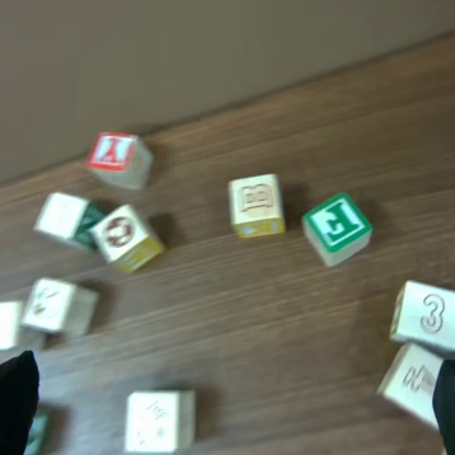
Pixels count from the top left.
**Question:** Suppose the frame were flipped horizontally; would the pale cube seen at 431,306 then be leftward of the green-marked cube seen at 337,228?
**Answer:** Yes

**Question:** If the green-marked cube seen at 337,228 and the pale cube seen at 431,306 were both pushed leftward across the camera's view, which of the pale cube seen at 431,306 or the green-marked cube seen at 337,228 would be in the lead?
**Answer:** The green-marked cube

